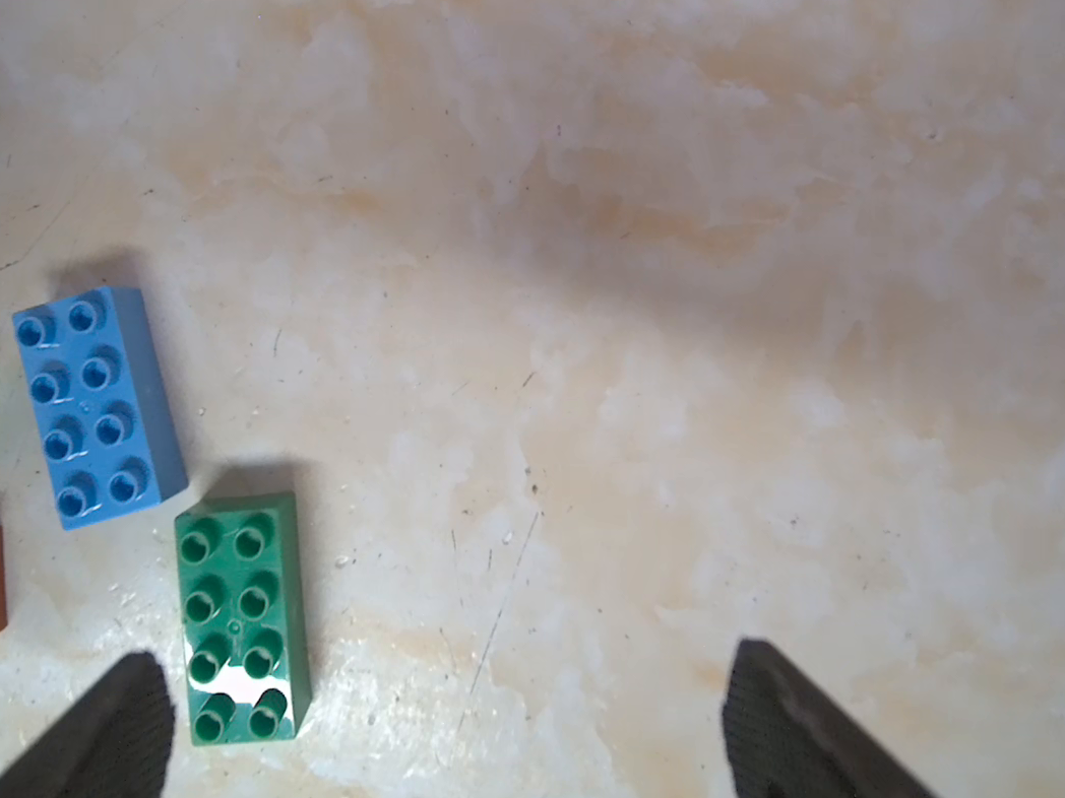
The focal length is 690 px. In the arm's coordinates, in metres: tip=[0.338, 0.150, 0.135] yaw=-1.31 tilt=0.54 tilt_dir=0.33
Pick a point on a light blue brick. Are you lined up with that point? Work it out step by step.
Light blue brick: pixel (97, 391)
Going straight down, the gripper lands at: (453, 516)
Gap right in the image ≈ -0.106 m
Gap up in the image ≈ 0.037 m
Image right, in the arm's axes = (cos(yaw), sin(yaw)) = (cos(-1.31), sin(-1.31)) = (0.258, -0.966)
Image up, in the arm's axes = (-sin(yaw), cos(yaw)) = (0.966, 0.258)
Move = gap right * image right + gap up * image up = -0.106 * (0.258, -0.966) + 0.037 * (0.966, 0.258) = (0.008, 0.112) m
New position = tip + move = (0.338, 0.150) + (0.008, 0.112) = (0.346, 0.262) m
Distance to move = sqrt(0.008^2 + 0.112^2) = 0.112 m
Lined up (within 0.02 m)? 0.112 >= 0.02, so no
